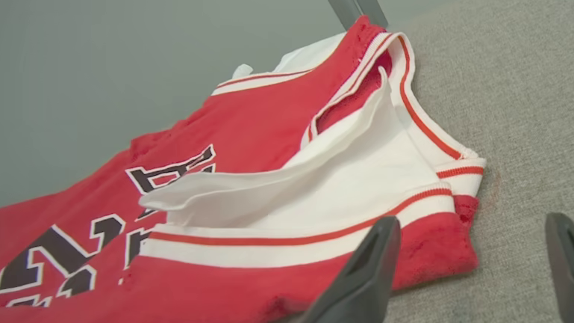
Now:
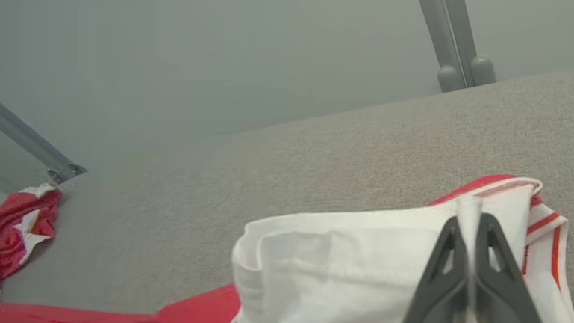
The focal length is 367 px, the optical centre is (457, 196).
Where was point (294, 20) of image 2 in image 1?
[182, 18]
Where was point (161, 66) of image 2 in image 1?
[48, 100]
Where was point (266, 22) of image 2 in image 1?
[151, 26]
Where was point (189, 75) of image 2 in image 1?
[82, 105]
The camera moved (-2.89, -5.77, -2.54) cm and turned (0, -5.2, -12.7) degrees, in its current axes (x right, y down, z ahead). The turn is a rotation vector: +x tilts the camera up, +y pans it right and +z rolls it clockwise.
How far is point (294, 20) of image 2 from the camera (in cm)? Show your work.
Same point in image 1: (182, 18)
Lens distortion: too large to triangulate
Estimated depth ~ 59.4 cm
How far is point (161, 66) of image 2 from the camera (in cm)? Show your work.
Same point in image 1: (48, 100)
Lens distortion: too large to triangulate
Estimated depth ~ 64.7 cm
